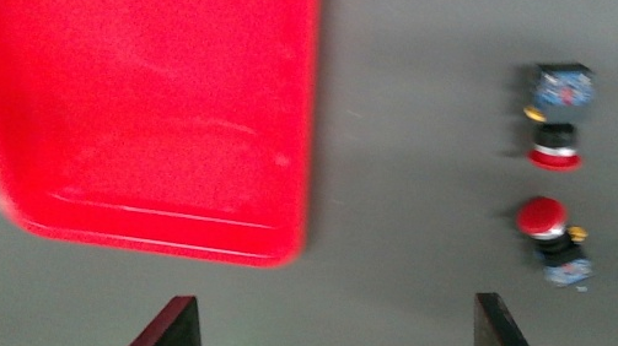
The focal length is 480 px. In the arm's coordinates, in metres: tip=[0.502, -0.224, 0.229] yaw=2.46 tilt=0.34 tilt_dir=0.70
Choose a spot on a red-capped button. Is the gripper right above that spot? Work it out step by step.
Red-capped button: pixel (541, 214)
Going straight down, the gripper lands at: (374, 101)
Offset right in the image ≈ 0.139 m
Offset up in the image ≈ -0.094 m
Image right, in the arm's axes = (cos(yaw), sin(yaw)) = (cos(2.46), sin(2.46)) = (-0.777, 0.630)
Image up, in the arm's axes = (-sin(yaw), cos(yaw)) = (-0.630, -0.777)
Move = offset right * image right + offset up * image up = 0.139 * (-0.777, 0.630) + (-0.094) * (-0.630, -0.777) = (-0.049, 0.161) m
New position = tip + move = (0.502, -0.224) + (-0.049, 0.161) = (0.453, -0.063) m
Length of the move = sqrt((-0.049)^2 + 0.161^2) = 0.168 m
Lined up (within 0.02 m)? 0.168 >= 0.02, so no
